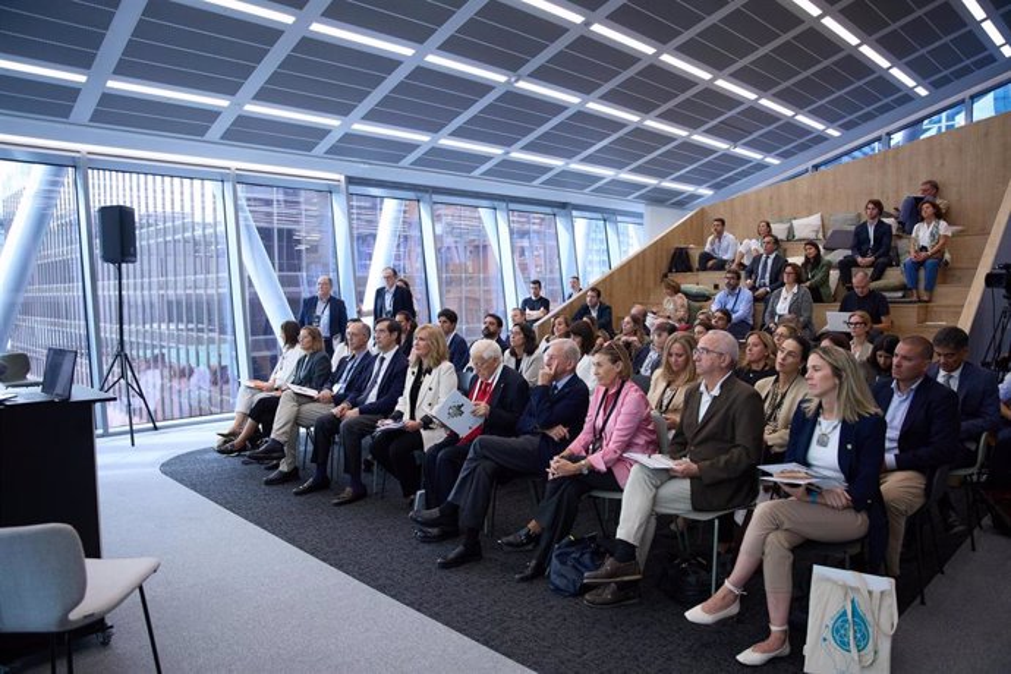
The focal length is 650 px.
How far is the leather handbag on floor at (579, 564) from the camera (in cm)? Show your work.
Edge pixels: (575, 536), (575, 596)
Actual span ~ 29.2 cm
Span in pixels = 596 - 536 = 60 px
Distance from the camera = focal length * actual span / span in pixels = 650 * 29.2 / 60 = 316.3 cm
